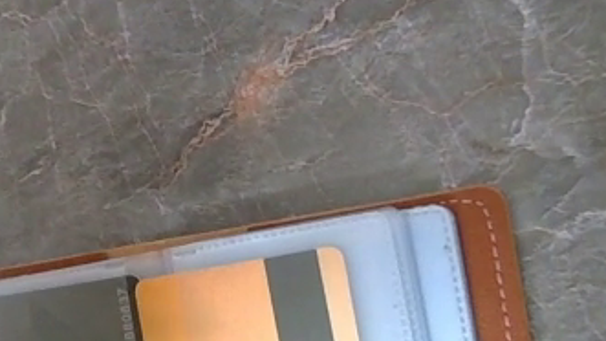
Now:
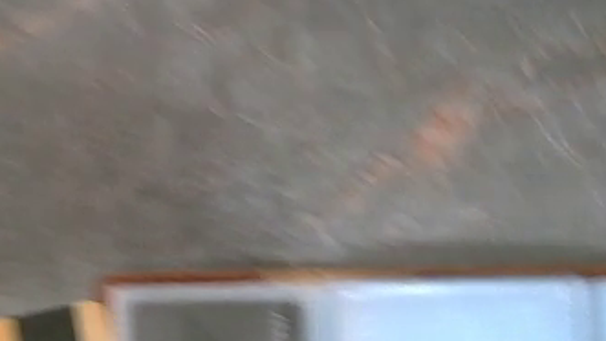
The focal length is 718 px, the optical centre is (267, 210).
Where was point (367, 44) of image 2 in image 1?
[181, 10]
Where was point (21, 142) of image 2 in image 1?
out of view
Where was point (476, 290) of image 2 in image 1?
[300, 236]
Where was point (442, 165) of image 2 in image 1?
[262, 120]
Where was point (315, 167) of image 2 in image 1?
[146, 139]
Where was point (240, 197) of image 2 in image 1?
[79, 178]
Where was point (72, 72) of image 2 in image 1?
out of view
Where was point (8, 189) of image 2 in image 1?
out of view
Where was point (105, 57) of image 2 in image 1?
out of view
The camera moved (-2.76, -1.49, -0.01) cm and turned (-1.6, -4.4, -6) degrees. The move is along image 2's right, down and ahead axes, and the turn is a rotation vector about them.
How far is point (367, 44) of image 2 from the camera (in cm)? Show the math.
Same point in image 1: (181, 10)
Lens distortion: small
Corrected for the turn = (181, 10) rotated by (1.6, 4.4, 6) degrees = (258, -16)
Parallax in x = 258 − 367 = -109 px
Pixels from centre = 258 − 267 = -9 px
Depth = (focal length × move right − pixels from centre × move ahead) ÷ parallax = (718 × (-2.76) − (-9) × (-0.01)) ÷ (-109) = (-1981.68 − 0.09) ÷ (-109) = -1981.77 ÷ (-109) = 18.2 cm
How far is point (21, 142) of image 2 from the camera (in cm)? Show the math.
Same point in image 1: out of view, so can't triangulate
Estimated depth ≈ 24.1 cm
